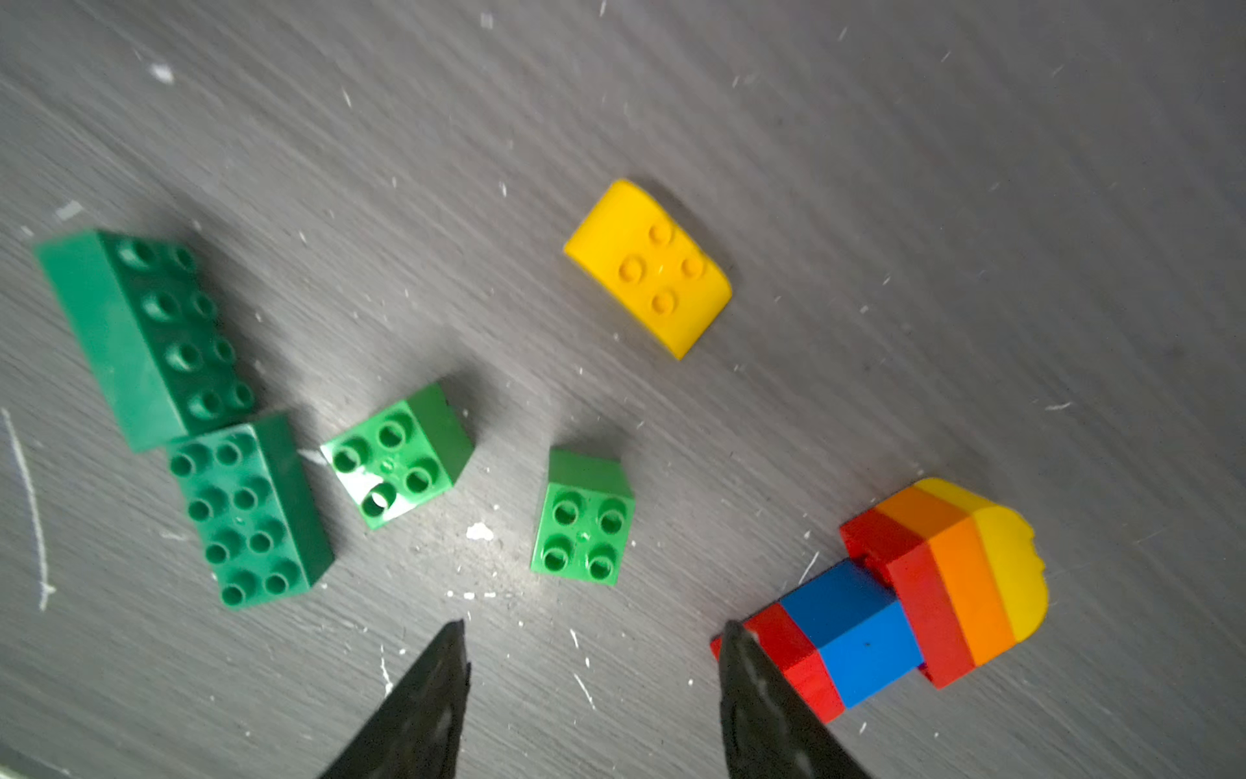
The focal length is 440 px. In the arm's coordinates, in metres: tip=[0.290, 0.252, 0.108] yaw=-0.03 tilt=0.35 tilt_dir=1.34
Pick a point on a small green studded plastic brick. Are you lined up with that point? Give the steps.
Small green studded plastic brick: at (590, 507)
Going straight down, the gripper lands at: (593, 530)
Error right in the picture ≈ -0.001 m
Error up in the picture ≈ 0.007 m
Picture right, in the arm's axes = (cos(yaw), sin(yaw)) = (cos(-0.03), sin(-0.03)) = (1.000, -0.030)
Picture up, in the arm's axes = (-sin(yaw), cos(yaw)) = (0.030, 1.000)
Move = error right * picture right + error up * picture up = -0.001 * (1.000, -0.030) + 0.007 * (0.030, 1.000) = (-0.001, 0.007) m
New position = tip + move = (0.290, 0.252) + (-0.001, 0.007) = (0.289, 0.259) m
Distance to move = sqrt((-0.001)^2 + 0.007^2) = 0.007 m
Lined up (within 0.02 m)? 0.007 < 0.02, so yes
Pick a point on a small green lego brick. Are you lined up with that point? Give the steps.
Small green lego brick: at (400, 458)
Going straight down, the gripper lands at: (593, 530)
Error right in the picture ≈ -0.066 m
Error up in the picture ≈ 0.023 m
Picture right, in the arm's axes = (cos(yaw), sin(yaw)) = (cos(-0.03), sin(-0.03)) = (1.000, -0.030)
Picture up, in the arm's axes = (-sin(yaw), cos(yaw)) = (0.030, 1.000)
Move = error right * picture right + error up * picture up = -0.066 * (1.000, -0.030) + 0.023 * (0.030, 1.000) = (-0.065, 0.025) m
New position = tip + move = (0.290, 0.252) + (-0.065, 0.025) = (0.225, 0.277) m
Distance to move = sqrt((-0.065)^2 + 0.025^2) = 0.070 m
Lined up (within 0.02 m)? 0.070 >= 0.02, so no
